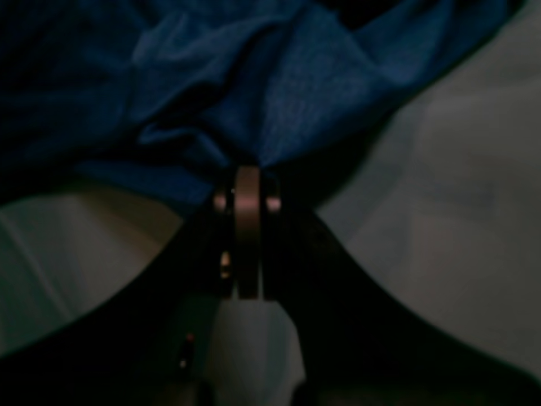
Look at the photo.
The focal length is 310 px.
farther one between the spot at pixel (456, 216) and the spot at pixel (154, 237): spot at pixel (154, 237)
distance from the spot at pixel (420, 246) to the spot at pixel (456, 216) (inches): 0.8
estimated 3D distance, the spot at pixel (403, 188) to the spot at pixel (406, 66) (inches): 2.1
d(the spot at pixel (484, 115), the spot at pixel (154, 237)) (inches): 7.0
the spot at pixel (406, 66) depth estimate (inches): 5.5
